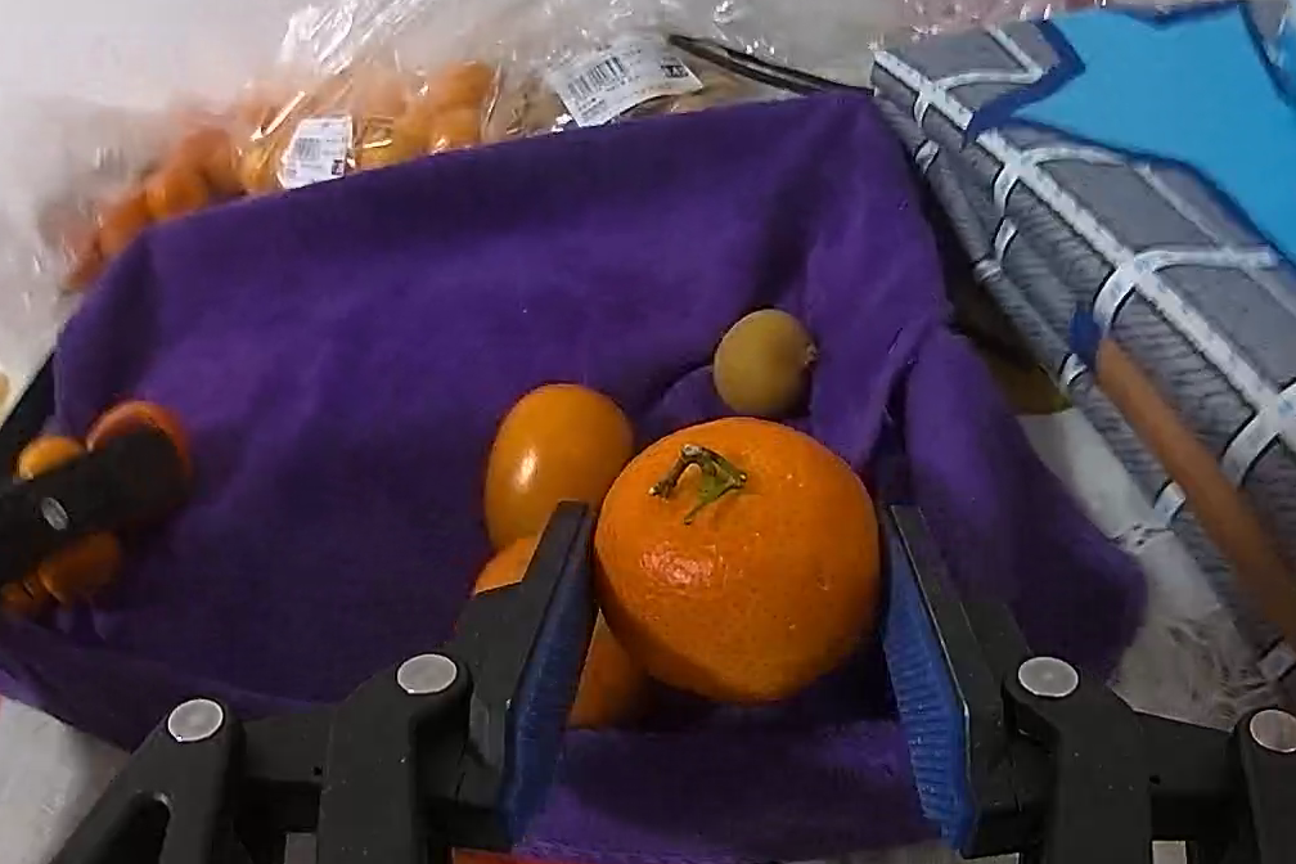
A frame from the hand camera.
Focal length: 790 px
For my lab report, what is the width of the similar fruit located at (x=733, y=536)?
A grasp on the similar fruit located at (x=733, y=536) requires a jaw opening of about 3.9 centimeters.
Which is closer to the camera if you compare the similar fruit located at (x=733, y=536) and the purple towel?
Between the purple towel and the similar fruit located at (x=733, y=536), the nearer to the camera turns out to be the similar fruit.
